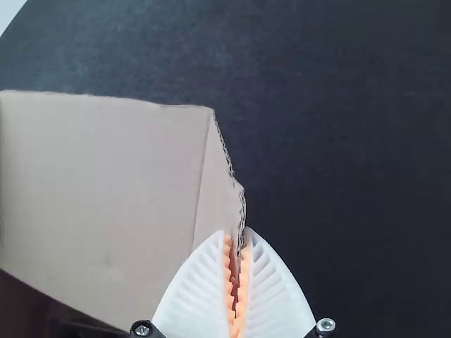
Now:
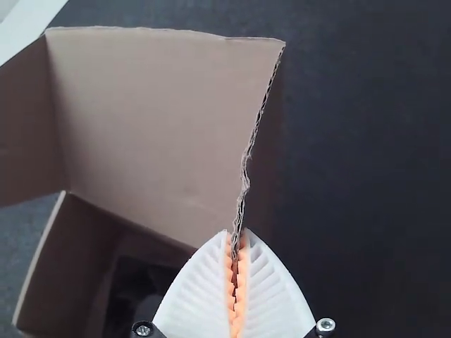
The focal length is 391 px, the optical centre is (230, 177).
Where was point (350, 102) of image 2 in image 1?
[294, 134]
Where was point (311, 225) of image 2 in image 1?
hidden
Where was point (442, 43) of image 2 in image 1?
[403, 52]
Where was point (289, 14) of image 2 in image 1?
[227, 32]
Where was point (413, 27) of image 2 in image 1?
[369, 36]
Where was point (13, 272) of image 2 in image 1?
out of view
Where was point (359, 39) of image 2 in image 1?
[306, 55]
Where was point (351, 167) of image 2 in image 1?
[295, 213]
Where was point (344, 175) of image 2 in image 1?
[288, 222]
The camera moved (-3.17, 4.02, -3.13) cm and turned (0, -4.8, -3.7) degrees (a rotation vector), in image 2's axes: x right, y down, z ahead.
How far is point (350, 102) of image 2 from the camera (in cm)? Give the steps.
Match in image 1: (294, 134)
Lens distortion: too large to triangulate
Depth ~ 35.7 cm
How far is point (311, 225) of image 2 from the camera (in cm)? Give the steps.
Match in image 1: hidden, so can't triangulate
Depth ~ 31.4 cm
